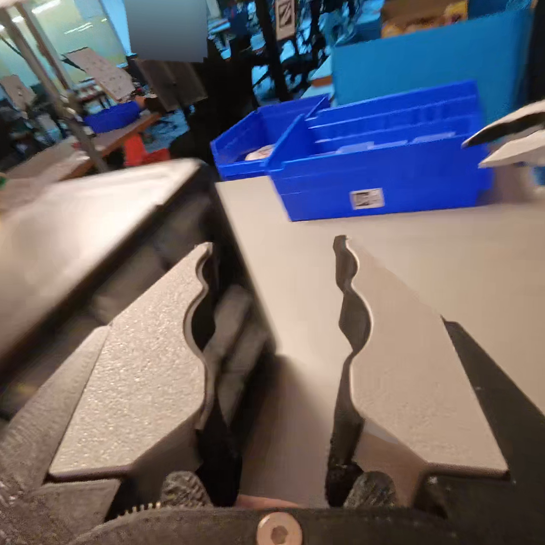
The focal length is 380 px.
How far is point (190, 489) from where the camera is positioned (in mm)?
58

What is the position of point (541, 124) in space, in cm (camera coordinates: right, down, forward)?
(27.8, -15.1, 38.8)

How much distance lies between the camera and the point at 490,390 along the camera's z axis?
74mm

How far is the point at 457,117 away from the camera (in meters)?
0.601

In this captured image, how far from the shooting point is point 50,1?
5.111 meters

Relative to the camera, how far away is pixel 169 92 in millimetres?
1938

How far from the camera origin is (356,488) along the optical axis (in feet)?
0.194

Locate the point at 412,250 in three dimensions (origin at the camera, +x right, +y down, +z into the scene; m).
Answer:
(0.173, -0.026, 0.462)

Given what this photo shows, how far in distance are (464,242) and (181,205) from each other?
35.1 centimetres

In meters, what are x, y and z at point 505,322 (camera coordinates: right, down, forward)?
(0.216, 0.047, 0.342)

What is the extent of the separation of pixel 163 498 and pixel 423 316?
7.1 cm

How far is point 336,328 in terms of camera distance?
1.298 feet

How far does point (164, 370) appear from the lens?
0.080m

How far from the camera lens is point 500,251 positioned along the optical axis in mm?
415

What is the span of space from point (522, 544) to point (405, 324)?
4.8 centimetres
